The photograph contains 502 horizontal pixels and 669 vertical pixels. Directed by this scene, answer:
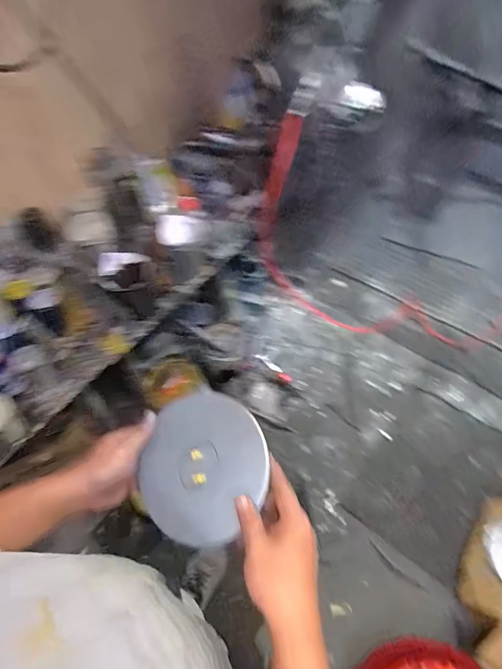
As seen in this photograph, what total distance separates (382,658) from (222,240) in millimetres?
1255

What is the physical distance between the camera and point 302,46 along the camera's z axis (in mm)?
1475

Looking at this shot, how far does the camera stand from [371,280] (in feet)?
6.574

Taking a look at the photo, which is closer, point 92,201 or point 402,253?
point 92,201

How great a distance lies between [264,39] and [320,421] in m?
1.433

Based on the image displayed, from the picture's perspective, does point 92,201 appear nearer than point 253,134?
Yes

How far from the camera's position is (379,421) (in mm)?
1541

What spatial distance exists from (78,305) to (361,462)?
3.623ft

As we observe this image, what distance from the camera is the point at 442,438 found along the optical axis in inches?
57.77

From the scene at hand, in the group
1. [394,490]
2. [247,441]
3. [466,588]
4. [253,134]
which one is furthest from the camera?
[253,134]

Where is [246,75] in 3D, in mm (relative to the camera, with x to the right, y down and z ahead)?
(-20, -1111, 1724)

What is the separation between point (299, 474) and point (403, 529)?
0.380 meters

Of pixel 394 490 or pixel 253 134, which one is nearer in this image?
pixel 394 490

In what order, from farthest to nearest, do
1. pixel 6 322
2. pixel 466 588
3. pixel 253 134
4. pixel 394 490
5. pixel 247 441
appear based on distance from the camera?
pixel 253 134
pixel 394 490
pixel 466 588
pixel 6 322
pixel 247 441

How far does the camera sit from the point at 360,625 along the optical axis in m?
1.137

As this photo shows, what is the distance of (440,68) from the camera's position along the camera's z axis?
197.5cm

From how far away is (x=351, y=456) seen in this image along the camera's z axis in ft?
4.740

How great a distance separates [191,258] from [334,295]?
0.943 meters

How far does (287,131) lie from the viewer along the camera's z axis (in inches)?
49.24

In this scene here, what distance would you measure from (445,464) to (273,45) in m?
1.732

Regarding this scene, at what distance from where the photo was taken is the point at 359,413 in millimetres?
1562

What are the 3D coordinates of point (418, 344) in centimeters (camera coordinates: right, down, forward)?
(75.6, 4.9, 178.6)

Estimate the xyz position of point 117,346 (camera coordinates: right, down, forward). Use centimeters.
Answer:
(-37.5, 3.4, 108.6)
